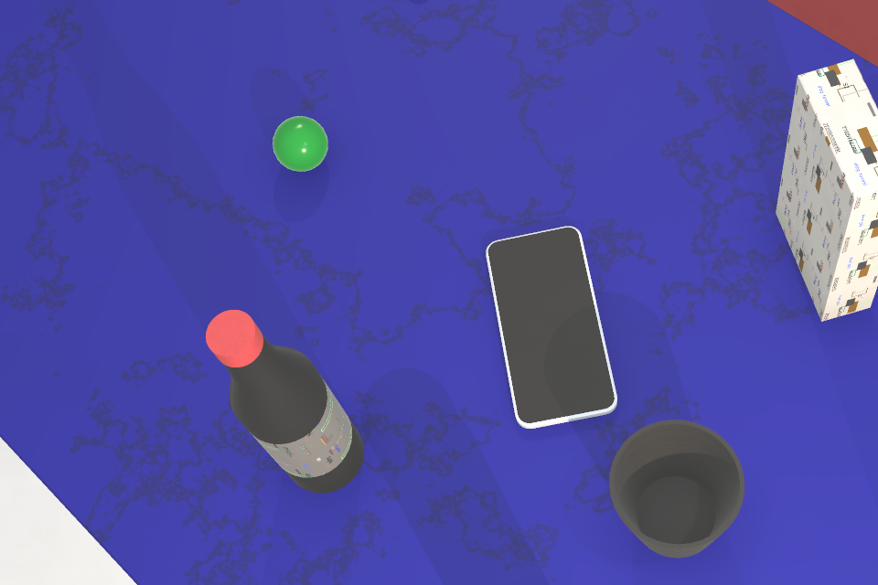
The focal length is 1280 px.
Prompt: Please tell me the depth of the phone near (550,328) as seen from the camera.
Response: 0.961 meters

Prompt: For this image, determine the depth of the bottle near (286,405).
Response: 0.807 meters

Prompt: Find out if the cup near (677,486) is farther than 0.6 meters from the camera
(yes/no)
Response: yes

Prompt: I'm wondering how far the spot at pixel (422,326) is from the bottle near (286,405).
Response: 0.204 meters

Prompt: From the camera, how far is the ball near (300,143)?
Response: 1.028 meters

Prompt: What's the distance from my viewpoint to the spot at pixel (590,308)?
Response: 0.963 meters

Prompt: Give the depth of the spot at pixel (836,219) relative to the camera.
Response: 0.823 meters

Prompt: Estimate the distance between the camera and the spot at pixel (511,249).
Response: 0.994 meters

